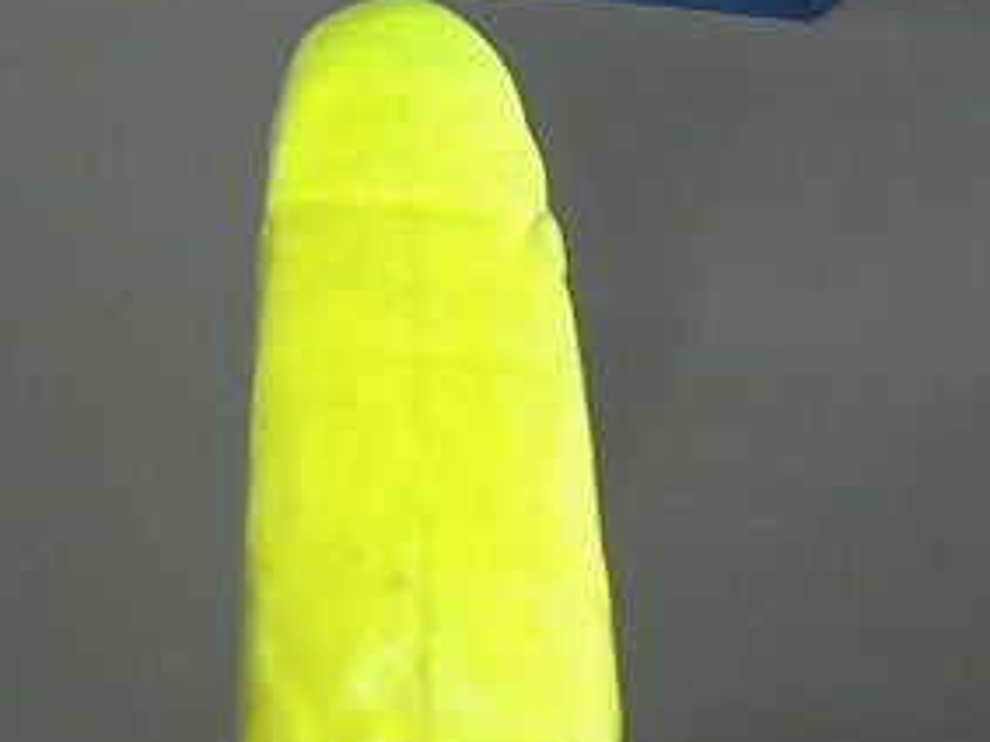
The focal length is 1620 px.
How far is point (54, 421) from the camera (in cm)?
45.1
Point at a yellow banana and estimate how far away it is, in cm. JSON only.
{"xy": [432, 701], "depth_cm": 11.7}
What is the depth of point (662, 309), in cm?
38.4
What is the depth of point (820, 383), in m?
0.37
